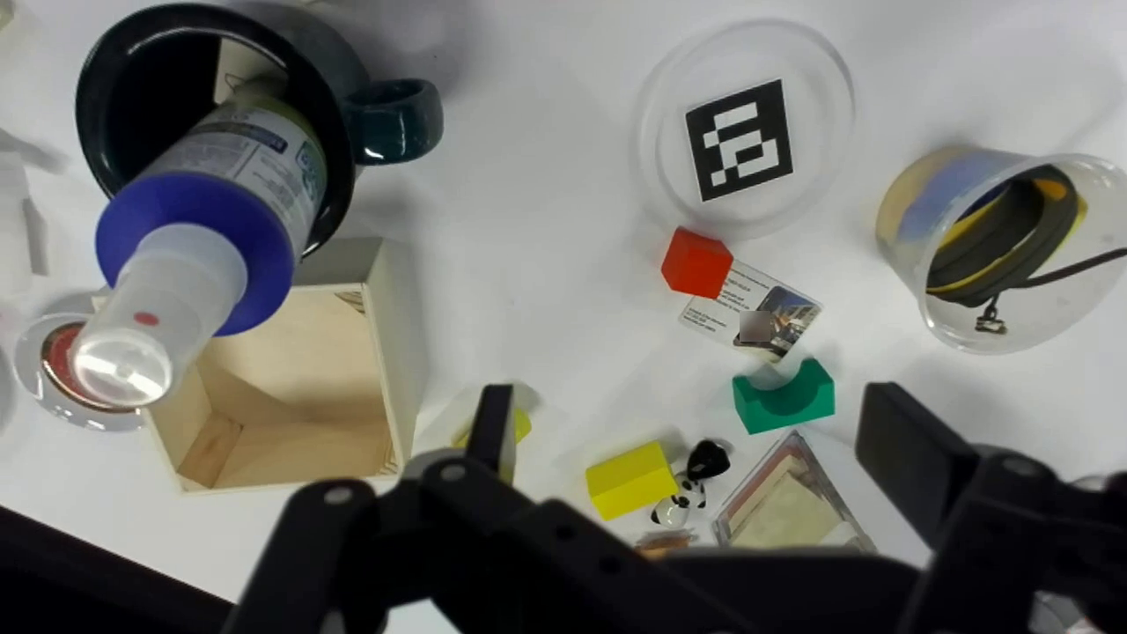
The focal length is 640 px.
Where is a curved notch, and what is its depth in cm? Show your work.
Pixel: (757, 414)
Edge pixels: (735, 407), (834, 383)
Apparent size = √((834 - 735)² + (407 - 383)²) = 102 px
Physical size ≈ 6.6 cm
Distance from the camera = focal length · physical size / apparent size = 640 · 6.6 / 102 = 41.4 cm
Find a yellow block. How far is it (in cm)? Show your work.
Pixel: (629, 481)
Edge pixels: (591, 498), (667, 465)
Apparent size = √((667 - 591)² + (498 - 465)²) = 83 px
Physical size ≈ 6.0 cm
Distance from the camera = focal length · physical size / apparent size = 640 · 6.0 / 83 = 46.3 cm
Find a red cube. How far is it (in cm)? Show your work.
Pixel: (696, 265)
Edge pixels: (665, 254), (726, 276)
Apparent size = √((726 - 665)² + (276 - 254)²) = 65 px
Physical size ≈ 3.9 cm
Distance from the camera = focal length · physical size / apparent size = 640 · 3.9 / 65 = 38.4 cm
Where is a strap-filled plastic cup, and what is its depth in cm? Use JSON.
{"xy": [907, 211], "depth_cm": 36.4}
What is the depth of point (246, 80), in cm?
28.6
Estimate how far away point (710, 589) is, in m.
0.085
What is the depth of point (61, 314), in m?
0.377
